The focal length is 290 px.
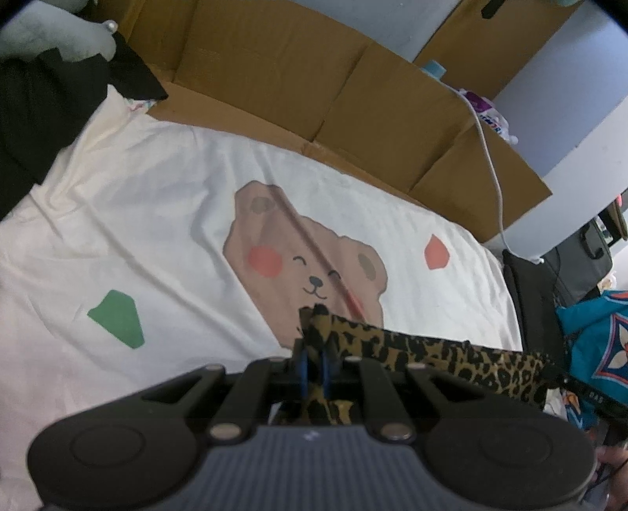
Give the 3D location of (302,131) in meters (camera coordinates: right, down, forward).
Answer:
(-0.011, -0.275, 0.479)

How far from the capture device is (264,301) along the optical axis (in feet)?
0.917

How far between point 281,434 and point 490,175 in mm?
571

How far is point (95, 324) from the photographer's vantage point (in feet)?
0.645

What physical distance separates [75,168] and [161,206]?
0.116m

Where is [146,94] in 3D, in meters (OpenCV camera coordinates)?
(-0.249, -0.291, 0.329)

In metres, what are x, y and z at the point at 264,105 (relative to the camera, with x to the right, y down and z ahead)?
(-0.078, -0.315, 0.446)

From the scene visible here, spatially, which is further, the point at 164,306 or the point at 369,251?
the point at 369,251

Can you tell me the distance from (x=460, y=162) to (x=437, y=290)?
24.7 cm

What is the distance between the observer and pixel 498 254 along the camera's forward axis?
0.599 meters

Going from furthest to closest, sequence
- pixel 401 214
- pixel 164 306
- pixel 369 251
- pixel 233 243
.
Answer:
pixel 401 214, pixel 369 251, pixel 233 243, pixel 164 306

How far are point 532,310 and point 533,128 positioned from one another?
40.9 cm

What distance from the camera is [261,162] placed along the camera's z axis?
1.205 feet

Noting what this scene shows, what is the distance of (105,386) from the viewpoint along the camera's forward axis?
18.0 cm

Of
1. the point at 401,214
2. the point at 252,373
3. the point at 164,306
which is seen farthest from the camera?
the point at 401,214

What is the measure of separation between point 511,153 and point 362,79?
0.292m

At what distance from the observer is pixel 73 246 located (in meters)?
0.205

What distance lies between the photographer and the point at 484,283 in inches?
19.13

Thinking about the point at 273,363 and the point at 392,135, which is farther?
the point at 392,135

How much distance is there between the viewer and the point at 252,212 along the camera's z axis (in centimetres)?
32.2

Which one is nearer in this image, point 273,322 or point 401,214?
point 273,322

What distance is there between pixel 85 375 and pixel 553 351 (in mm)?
794

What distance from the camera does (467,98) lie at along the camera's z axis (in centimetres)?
39.4
